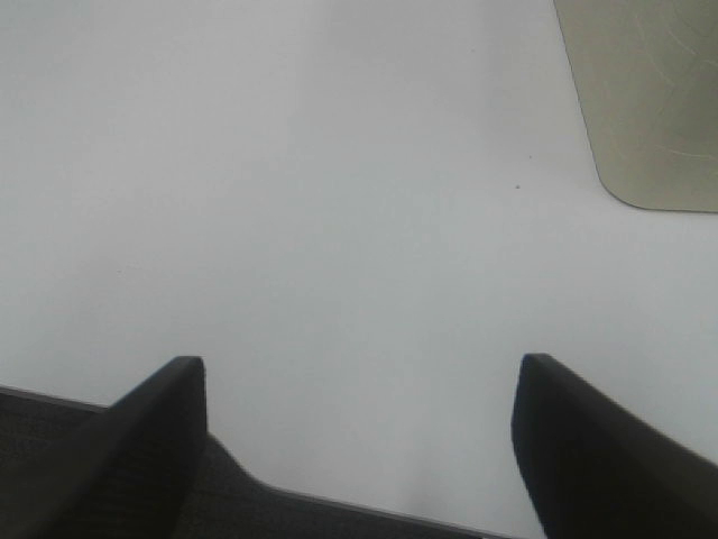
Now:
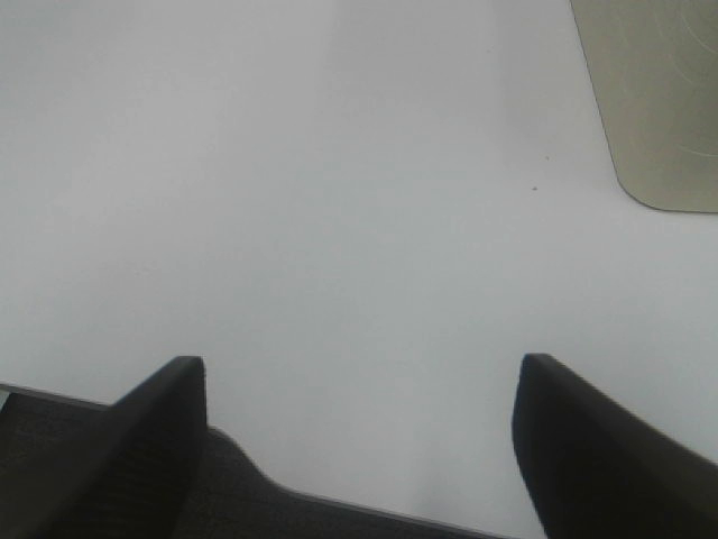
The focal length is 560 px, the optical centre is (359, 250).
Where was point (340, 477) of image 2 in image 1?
[327, 474]
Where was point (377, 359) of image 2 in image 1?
[364, 357]
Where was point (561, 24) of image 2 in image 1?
[544, 23]
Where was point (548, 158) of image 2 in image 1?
[531, 157]
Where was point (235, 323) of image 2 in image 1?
[221, 322]
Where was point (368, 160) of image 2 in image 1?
[354, 158]
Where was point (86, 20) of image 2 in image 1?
[69, 17]
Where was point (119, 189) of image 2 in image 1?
[104, 188]
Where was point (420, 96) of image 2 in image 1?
[405, 94]
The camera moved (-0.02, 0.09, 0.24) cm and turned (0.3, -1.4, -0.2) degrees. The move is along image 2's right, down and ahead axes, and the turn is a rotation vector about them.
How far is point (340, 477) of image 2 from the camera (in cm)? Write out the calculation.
In image 1: (327, 474)
Lens distortion: small
Corrected for the turn = (327, 474) rotated by (-0.3, 1.4, 0.2) degrees = (340, 477)
Shift in x = 340 - 340 = 0 px, too small to triangulate
Depth: about 29.6 cm
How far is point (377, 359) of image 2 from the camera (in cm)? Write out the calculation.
In image 1: (364, 357)
Lens distortion: small
Corrected for the turn = (364, 357) rotated by (-0.3, 1.4, 0.2) degrees = (377, 360)
Shift in y = 360 - 359 = 1 px, too small to triangulate
Depth: about 33.0 cm
